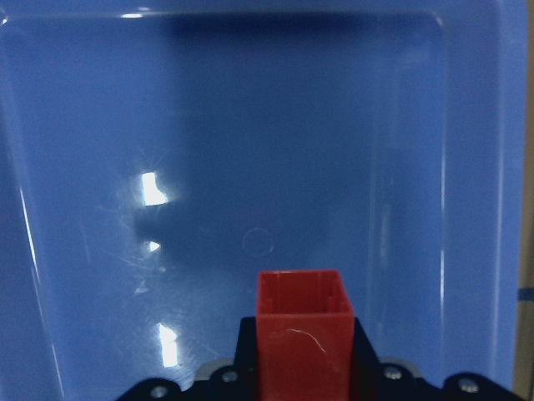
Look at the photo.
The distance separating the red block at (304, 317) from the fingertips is 5.0 cm.
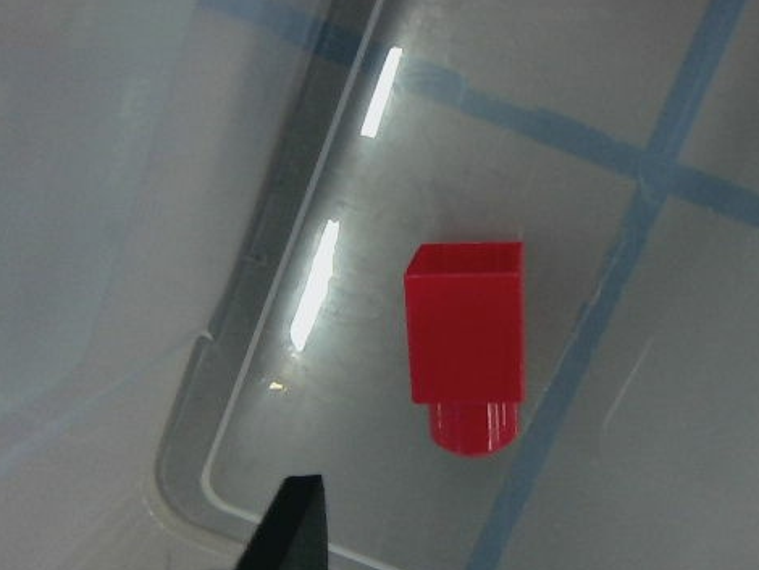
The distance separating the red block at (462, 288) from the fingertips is 5.5 cm.
